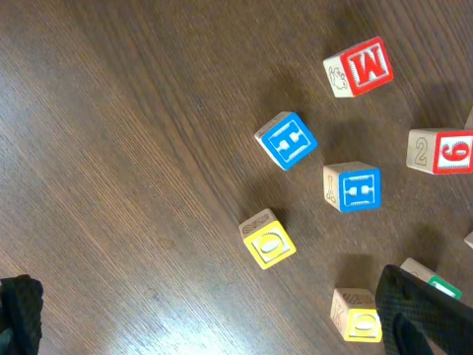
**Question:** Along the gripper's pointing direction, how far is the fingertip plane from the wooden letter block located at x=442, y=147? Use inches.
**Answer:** about 5.5 inches

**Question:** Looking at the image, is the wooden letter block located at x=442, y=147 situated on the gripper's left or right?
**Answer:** right

